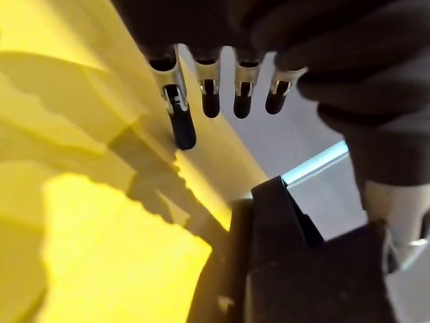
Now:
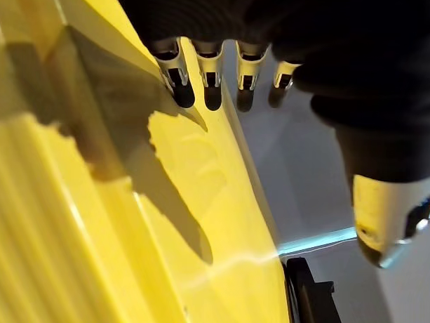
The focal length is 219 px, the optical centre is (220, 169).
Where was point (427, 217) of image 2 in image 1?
on the gripper
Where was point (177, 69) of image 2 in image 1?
on the gripper
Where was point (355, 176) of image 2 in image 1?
on the gripper
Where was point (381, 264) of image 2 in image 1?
on the gripper
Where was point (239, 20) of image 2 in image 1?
on the gripper
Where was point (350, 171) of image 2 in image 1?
on the gripper
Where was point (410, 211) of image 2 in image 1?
on the gripper
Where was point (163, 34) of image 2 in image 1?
on the gripper
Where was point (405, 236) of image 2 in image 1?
on the gripper
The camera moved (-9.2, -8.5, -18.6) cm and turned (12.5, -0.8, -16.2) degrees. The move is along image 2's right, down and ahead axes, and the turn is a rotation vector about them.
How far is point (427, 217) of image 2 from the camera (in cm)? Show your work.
Match in image 1: it moves with the camera, so can't triangulate
Depth ≈ 7.7 cm
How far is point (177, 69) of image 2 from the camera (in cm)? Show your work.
Match in image 1: it moves with the camera, so can't triangulate
Depth ≈ 11.2 cm
